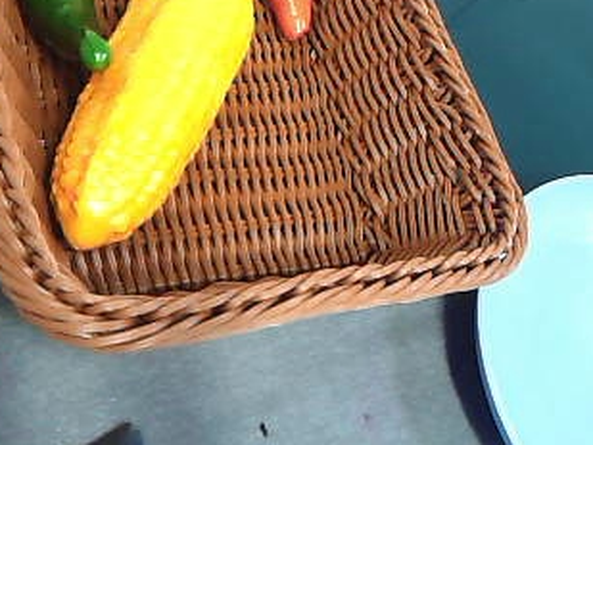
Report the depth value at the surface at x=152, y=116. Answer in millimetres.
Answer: roughly 306 mm
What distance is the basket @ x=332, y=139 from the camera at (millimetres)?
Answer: roughly 393 mm
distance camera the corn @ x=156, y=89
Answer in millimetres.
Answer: roughly 309 mm
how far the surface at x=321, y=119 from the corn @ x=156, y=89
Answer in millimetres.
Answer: roughly 104 mm
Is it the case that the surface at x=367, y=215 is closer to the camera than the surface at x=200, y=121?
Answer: no
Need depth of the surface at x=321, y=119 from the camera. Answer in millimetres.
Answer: roughly 395 mm
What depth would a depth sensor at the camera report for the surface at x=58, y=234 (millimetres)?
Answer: roughly 308 mm
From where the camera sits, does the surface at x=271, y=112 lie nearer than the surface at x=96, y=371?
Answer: no
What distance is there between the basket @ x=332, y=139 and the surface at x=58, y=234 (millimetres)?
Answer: roughly 136 mm
